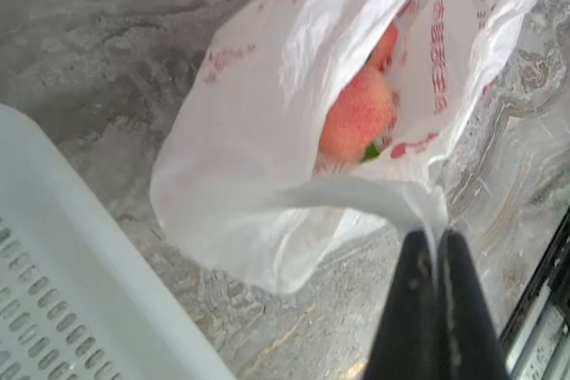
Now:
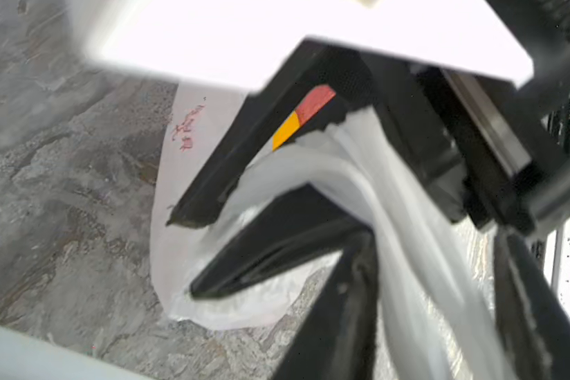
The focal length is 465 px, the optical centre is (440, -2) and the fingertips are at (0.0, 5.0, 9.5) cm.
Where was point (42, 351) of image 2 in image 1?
[80, 189]
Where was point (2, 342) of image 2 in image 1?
[56, 167]
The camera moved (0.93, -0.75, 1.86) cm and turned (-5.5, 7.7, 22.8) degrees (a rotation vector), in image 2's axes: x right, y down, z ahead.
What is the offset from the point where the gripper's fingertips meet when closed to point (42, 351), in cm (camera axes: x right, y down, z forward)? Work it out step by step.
In image 1: (80, 189)
Lens distortion: small, but non-square pixels can throw off triangulation
Estimated depth ≈ 21.5 cm
Right of the camera ≈ -18.4 cm
Down from the camera ≈ 15.3 cm
From the fingertips = (right, down, depth) - fingertips = (-18.4, 15.3, 21.5) - (0.0, 5.0, 9.5) = (-18.4, 10.3, 12.0) cm
If I closed now, would that point be between the fingertips? no
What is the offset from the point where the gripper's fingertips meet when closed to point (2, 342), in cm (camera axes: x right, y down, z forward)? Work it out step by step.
In image 1: (56, 167)
Lens distortion: small, but non-square pixels can throw off triangulation
Estimated depth ≈ 21.0 cm
Right of the camera ≈ -19.8 cm
Down from the camera ≈ 14.6 cm
From the fingertips = (right, down, depth) - fingertips = (-19.8, 14.6, 21.0) - (0.0, 5.0, 9.5) = (-19.8, 9.6, 11.5) cm
If I closed now, would that point be between the fingertips? no
